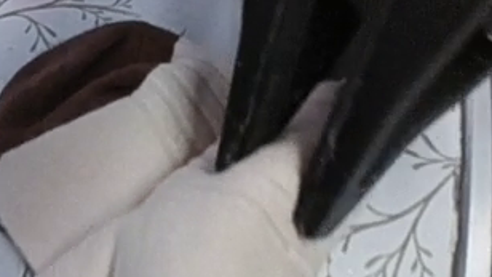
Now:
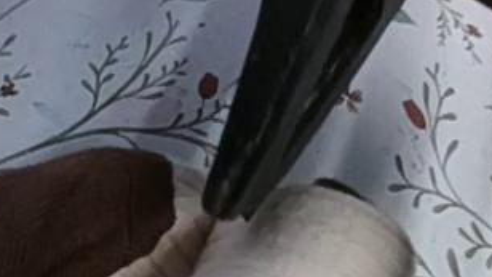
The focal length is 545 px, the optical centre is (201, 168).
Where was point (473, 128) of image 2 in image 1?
out of view
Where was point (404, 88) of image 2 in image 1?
out of view
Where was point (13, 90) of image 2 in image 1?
out of view
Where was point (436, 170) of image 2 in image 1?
out of view
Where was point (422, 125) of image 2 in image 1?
out of view
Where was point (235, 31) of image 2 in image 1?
out of view
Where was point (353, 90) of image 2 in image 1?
out of view
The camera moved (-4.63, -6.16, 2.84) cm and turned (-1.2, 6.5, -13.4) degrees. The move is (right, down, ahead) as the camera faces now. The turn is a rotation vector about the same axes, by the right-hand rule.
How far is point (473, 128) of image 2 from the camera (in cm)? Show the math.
In image 1: out of view, so can't triangulate
Estimated depth ≈ 17.3 cm
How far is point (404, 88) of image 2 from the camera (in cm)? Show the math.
In image 1: out of view, so can't triangulate
Estimated depth ≈ 16.9 cm
